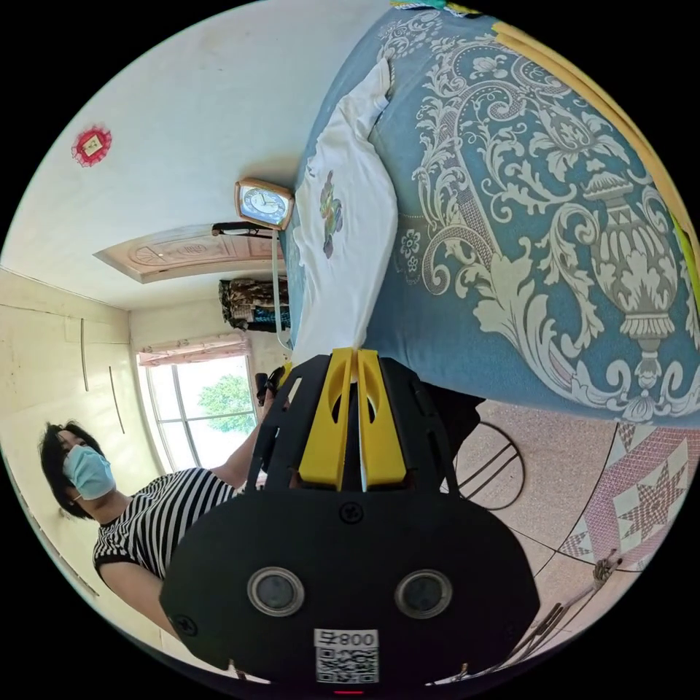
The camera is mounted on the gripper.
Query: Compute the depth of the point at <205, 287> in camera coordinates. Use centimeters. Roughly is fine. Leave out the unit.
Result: 255
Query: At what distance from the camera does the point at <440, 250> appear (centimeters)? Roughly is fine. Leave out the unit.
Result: 21
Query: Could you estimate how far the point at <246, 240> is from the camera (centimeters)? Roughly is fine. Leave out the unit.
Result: 173
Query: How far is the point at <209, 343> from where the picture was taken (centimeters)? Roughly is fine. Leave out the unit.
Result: 302
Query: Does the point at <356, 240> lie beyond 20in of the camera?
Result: nope
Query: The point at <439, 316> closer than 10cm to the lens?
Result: nope
